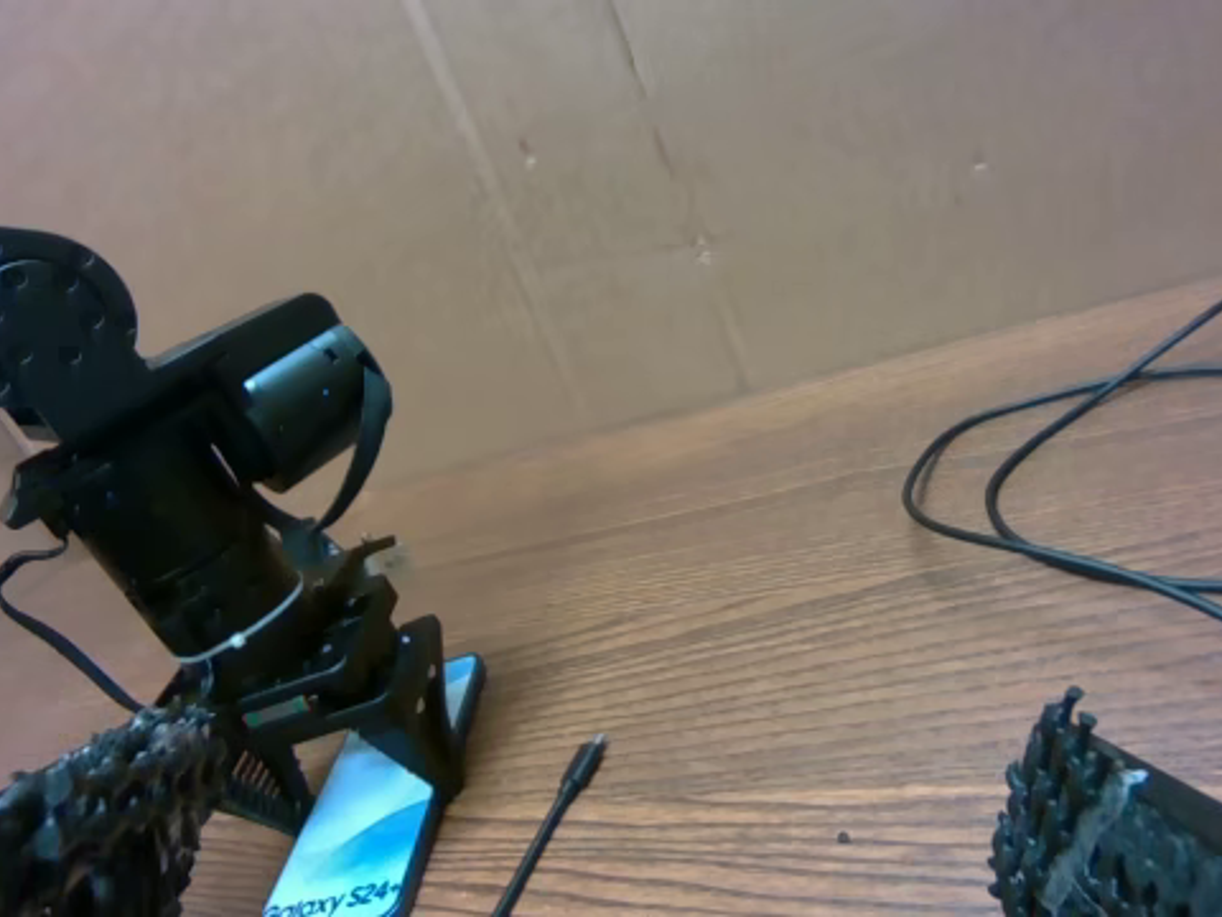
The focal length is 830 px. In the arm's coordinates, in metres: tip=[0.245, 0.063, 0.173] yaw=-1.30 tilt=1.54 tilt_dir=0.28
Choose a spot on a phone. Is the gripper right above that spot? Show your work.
Phone: at (355, 831)
Spot straight below the gripper: below the picture
Gap right in the picture ≈ -0.201 m
Gap up in the picture ≈ 0.184 m
Picture right, in the arm's axes = (cos(yaw), sin(yaw)) = (cos(-1.30), sin(-1.30)) = (0.267, -0.964)
Picture up, in the arm's axes = (-sin(yaw), cos(yaw)) = (0.964, 0.267)
Move = gap right × picture right + gap up × picture up = -0.201 × (0.267, -0.964) + 0.184 × (0.964, 0.267) = (0.124, 0.243) m
Target = tip + move = (0.245, 0.063) + (0.124, 0.243) = (0.369, 0.306) m
Distance to move = √(0.124² + 0.243²) = 0.273 m
Lined up (within 0.02 m)? 0.273 ≥ 0.02, so no
